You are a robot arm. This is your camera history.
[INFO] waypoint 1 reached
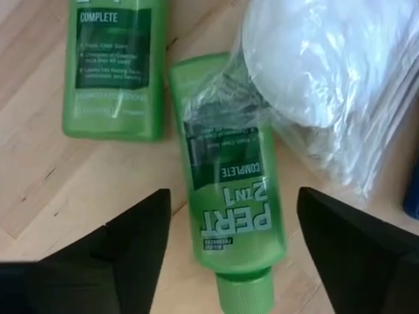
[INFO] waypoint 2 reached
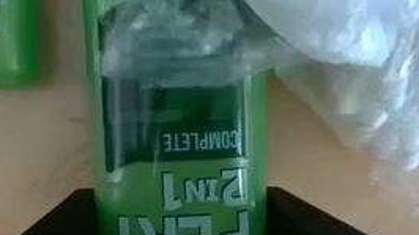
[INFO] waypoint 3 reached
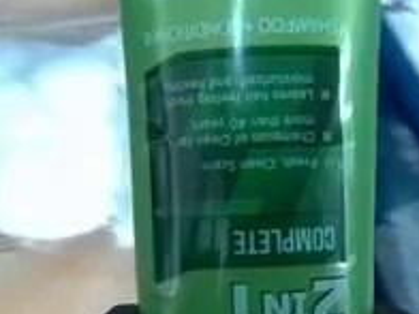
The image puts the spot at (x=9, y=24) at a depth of 263 millimetres.
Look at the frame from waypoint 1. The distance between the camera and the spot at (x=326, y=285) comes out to 87 millimetres.
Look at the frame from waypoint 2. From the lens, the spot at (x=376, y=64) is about 88 millimetres away.
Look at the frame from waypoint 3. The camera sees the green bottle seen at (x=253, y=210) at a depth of 85 millimetres.
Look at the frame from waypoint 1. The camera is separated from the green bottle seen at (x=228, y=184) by 99 millimetres.
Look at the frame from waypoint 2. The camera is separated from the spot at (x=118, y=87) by 86 millimetres.
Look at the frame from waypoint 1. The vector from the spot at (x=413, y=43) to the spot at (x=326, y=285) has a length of 91 millimetres.
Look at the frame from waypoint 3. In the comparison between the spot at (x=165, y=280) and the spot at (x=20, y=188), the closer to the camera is the spot at (x=165, y=280).
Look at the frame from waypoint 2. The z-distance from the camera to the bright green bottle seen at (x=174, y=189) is 86 millimetres.
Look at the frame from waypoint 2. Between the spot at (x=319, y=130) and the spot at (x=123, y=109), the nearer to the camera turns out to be the spot at (x=123, y=109).
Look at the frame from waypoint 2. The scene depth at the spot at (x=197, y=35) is 84 millimetres.
